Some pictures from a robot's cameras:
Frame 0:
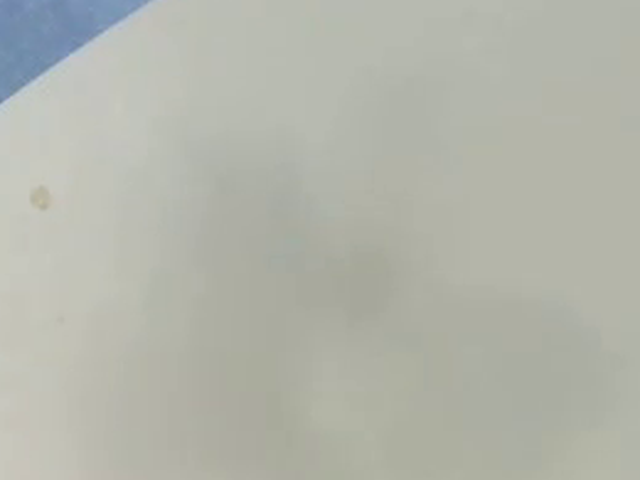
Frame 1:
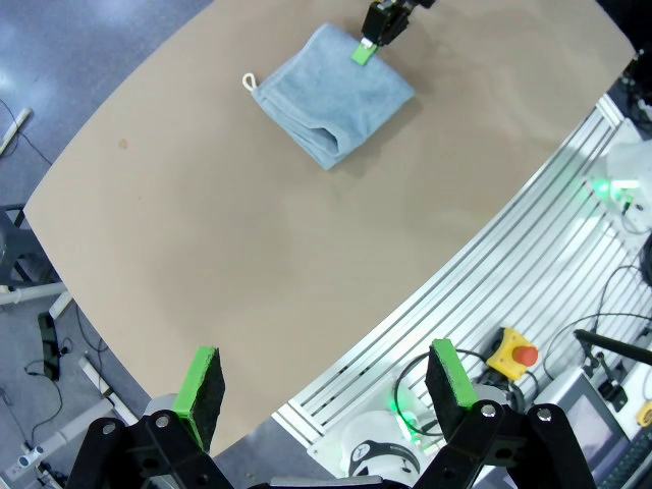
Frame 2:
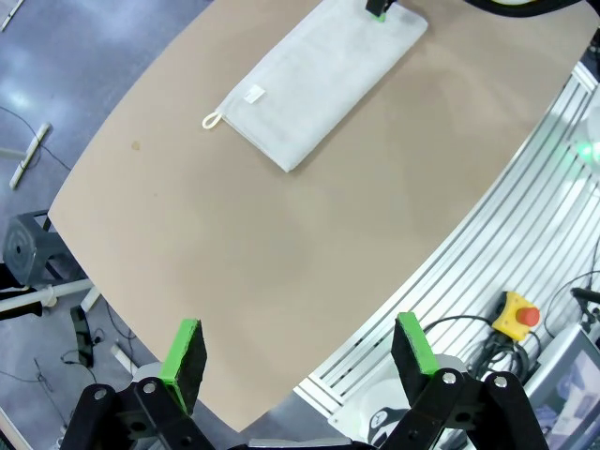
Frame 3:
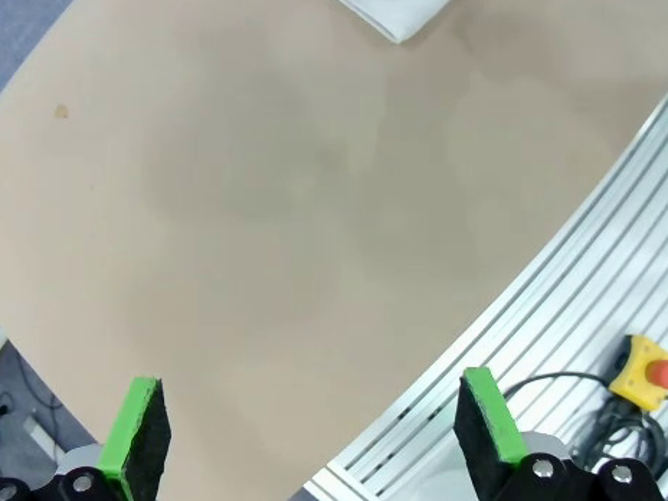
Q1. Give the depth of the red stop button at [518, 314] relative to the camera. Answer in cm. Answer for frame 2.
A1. 54.8 centimetres.

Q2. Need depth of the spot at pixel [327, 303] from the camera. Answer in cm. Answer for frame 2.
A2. 52.3 centimetres.

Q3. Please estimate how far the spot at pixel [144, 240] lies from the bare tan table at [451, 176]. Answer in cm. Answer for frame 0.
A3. 24.3 centimetres.

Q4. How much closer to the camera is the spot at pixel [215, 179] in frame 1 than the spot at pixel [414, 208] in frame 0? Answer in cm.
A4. 13.2 centimetres.

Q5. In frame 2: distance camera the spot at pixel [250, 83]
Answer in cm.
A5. 53.1 centimetres.

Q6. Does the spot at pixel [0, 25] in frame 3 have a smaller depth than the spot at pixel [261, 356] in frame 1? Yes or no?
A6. No.

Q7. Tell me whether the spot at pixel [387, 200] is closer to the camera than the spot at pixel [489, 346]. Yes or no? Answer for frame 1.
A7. Yes.

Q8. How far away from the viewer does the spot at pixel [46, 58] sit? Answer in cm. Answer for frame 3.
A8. 54.6 centimetres.

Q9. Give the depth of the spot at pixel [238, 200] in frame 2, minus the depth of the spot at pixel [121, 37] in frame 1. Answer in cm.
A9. -88.8 centimetres.

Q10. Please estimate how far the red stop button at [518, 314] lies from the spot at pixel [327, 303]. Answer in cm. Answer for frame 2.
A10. 38.3 centimetres.

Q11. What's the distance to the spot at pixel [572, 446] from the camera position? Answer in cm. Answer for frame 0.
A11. 60.6 centimetres.

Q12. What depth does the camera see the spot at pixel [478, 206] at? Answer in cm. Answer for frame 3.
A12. 51.1 centimetres.

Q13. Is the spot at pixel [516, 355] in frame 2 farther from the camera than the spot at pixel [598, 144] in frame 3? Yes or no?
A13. Yes.

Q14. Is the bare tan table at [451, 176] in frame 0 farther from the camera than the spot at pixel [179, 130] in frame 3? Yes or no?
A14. Yes.

